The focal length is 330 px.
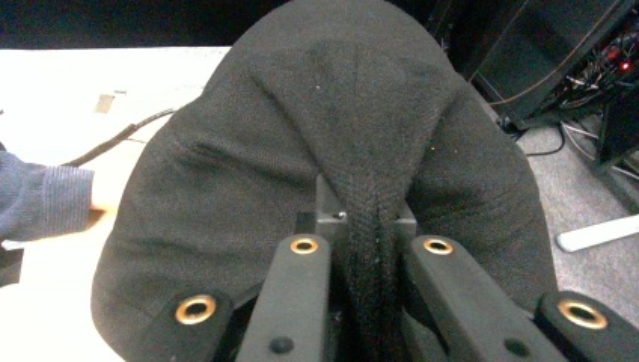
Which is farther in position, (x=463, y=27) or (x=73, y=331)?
(x=463, y=27)

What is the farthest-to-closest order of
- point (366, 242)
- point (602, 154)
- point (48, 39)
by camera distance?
point (602, 154) → point (48, 39) → point (366, 242)

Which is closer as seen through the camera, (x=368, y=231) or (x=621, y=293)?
(x=368, y=231)

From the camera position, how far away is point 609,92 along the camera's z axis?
4.960 ft

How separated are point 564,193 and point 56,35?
214.5cm

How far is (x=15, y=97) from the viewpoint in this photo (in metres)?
0.508

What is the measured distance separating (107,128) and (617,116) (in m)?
1.903

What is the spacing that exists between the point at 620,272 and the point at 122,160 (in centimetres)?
167.8

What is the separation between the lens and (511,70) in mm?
1353

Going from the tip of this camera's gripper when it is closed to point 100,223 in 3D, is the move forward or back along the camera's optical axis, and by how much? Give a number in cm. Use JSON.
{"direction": "forward", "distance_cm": 30.4}

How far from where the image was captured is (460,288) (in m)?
0.061

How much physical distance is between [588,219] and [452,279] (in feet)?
5.690

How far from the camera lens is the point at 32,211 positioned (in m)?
0.359

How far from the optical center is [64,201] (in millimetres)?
373

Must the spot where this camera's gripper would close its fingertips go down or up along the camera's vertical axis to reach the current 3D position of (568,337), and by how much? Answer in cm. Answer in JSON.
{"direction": "down", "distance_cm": 1.8}

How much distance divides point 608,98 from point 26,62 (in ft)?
8.035

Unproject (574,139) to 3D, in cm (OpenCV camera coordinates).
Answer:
(129.9, -20.8, 164.9)

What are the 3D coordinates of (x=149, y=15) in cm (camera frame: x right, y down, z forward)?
(-63.5, -61.9, 122.2)

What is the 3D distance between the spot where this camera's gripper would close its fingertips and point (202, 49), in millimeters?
1465

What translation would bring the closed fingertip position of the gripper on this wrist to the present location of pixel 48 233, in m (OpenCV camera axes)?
(-0.326, 0.055, 0.269)

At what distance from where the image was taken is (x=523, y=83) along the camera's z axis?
1326 mm

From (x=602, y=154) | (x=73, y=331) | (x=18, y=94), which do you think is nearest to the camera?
(x=73, y=331)

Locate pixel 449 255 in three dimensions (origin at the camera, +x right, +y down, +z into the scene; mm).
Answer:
(28, 16, 71)

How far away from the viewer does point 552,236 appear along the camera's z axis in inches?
51.14

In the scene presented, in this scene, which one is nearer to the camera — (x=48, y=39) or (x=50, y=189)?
(x=50, y=189)

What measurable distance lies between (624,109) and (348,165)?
1.898 m

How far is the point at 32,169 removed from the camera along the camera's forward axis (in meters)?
0.368
